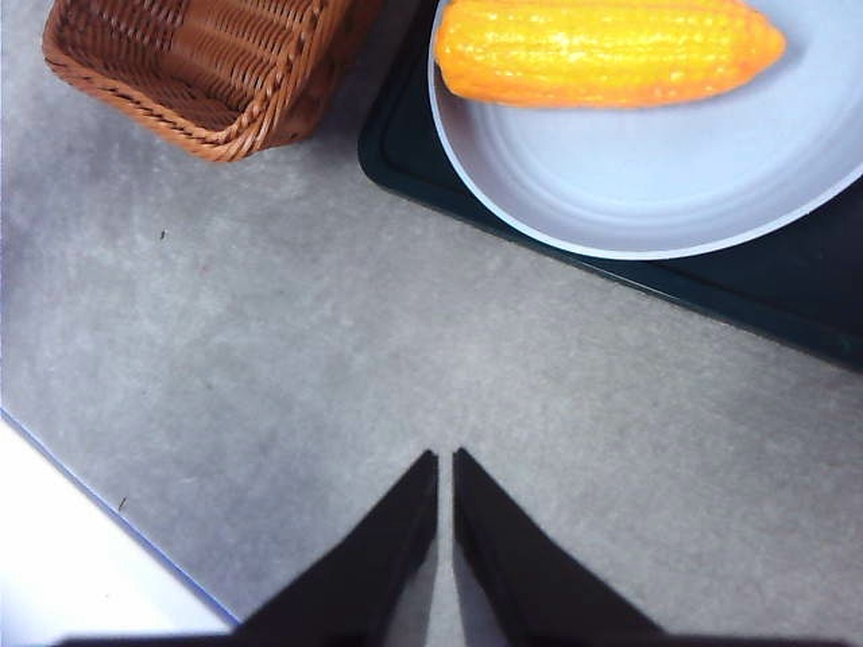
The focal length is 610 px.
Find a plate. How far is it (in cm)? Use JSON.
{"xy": [705, 175], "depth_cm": 25.0}
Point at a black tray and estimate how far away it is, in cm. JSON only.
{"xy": [789, 283], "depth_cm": 23.3}
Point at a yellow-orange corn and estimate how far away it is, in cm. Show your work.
Position in the image: (514, 53)
Edges: (436, 53), (781, 53)
Size in the image = 781 - 436 = 345 px
Physical size ≈ 13.4 cm
Distance from the camera = focal length × physical size / size in the image = 610 × 13.4 / 345 = 23.7 cm
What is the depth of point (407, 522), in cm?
8.9
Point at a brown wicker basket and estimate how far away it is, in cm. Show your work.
Position in the image: (232, 80)
Edges: (66, 80), (337, 80)
Size in the image = 337 - 66 = 271 px
Physical size ≈ 14.4 cm
Distance from the camera = focal length × physical size / size in the image = 610 × 14.4 / 271 = 32.4 cm
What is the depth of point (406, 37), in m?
0.324
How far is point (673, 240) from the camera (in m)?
0.236
